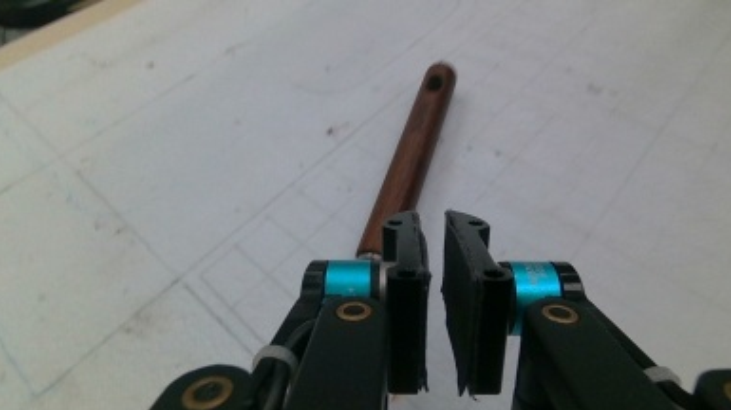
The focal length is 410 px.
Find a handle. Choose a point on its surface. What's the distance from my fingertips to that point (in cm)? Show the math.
Where the fingertips would meet: at (428, 251), depth ≈ 11.2 cm
Handle: at (407, 162), depth ≈ 19.0 cm
Ahead = object depth - fingertip depth = 19.0 - 11.2 = 7.8 cm
Right of the fingertips ≈ -0.2 cm
Down from the fingertips ≈ -3.6 cm
Distance = sqrt(ahead^2 + right^2 + down^2) = sqrt(7.8^2 + (-0.2)^2 + (-3.6)^2) = 8.6 cm
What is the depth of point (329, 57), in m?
0.263
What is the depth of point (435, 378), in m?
0.144
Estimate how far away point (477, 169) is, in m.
0.197
